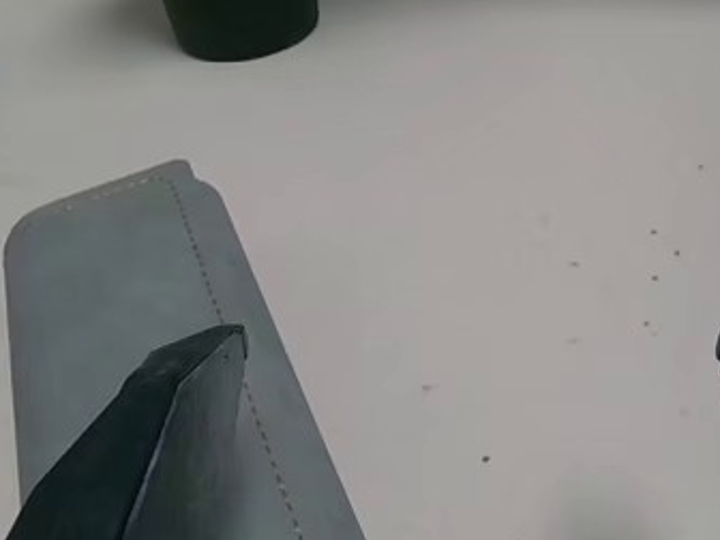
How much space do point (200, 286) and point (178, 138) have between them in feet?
0.39

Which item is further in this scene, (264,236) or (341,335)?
(264,236)

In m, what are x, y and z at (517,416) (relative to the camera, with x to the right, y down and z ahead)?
(0.036, 0.033, 0.190)

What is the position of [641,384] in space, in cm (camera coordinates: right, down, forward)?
(6.6, 2.7, 19.1)

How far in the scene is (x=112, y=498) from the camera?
84 millimetres

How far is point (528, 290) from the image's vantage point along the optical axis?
221 mm

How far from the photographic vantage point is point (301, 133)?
0.29 meters

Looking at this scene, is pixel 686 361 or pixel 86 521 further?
pixel 686 361

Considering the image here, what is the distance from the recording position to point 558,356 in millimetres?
202

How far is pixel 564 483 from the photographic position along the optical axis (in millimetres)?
175

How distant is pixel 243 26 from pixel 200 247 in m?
0.15

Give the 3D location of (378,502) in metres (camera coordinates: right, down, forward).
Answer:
(0.004, 0.050, 0.178)

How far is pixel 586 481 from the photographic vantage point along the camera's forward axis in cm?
17.4

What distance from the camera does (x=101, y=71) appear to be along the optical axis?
0.35 metres

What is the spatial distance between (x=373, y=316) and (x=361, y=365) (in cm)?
1.7

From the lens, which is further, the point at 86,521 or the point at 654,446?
the point at 654,446

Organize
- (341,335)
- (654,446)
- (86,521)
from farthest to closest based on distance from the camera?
(341,335) → (654,446) → (86,521)

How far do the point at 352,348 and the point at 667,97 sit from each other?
0.15m

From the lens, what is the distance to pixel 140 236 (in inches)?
8.51

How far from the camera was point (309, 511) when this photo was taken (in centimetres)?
15.2

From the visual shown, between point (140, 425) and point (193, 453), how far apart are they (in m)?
0.01

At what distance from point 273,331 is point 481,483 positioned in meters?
0.06

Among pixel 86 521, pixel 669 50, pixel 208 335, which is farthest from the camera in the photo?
pixel 669 50
